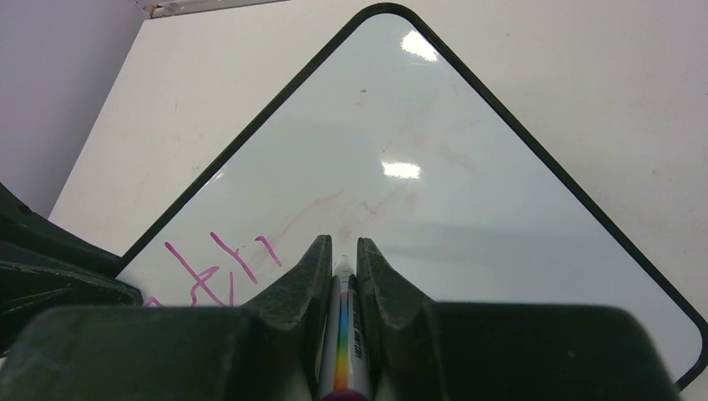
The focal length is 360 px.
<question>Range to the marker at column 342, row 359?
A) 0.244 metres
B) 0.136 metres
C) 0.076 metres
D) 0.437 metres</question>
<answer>C) 0.076 metres</answer>
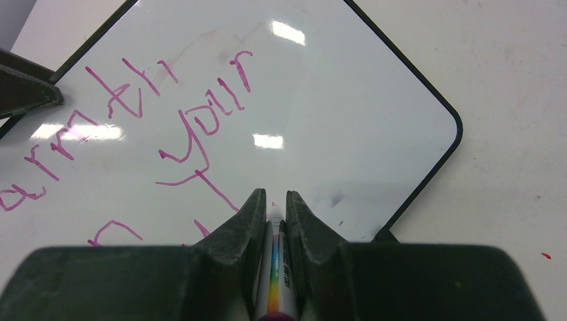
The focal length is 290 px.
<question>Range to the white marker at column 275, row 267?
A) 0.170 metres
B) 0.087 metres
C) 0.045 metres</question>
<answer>B) 0.087 metres</answer>
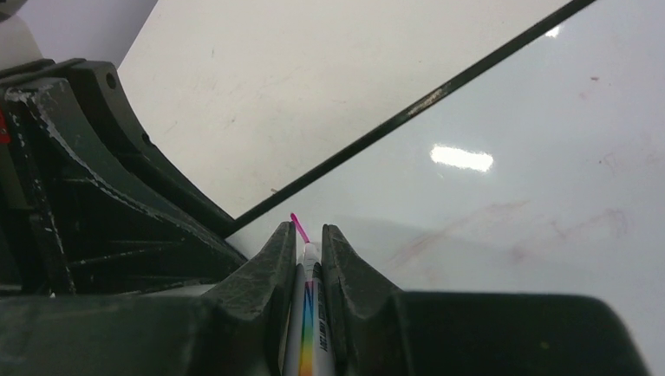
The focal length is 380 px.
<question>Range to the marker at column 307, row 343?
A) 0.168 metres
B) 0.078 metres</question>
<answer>B) 0.078 metres</answer>
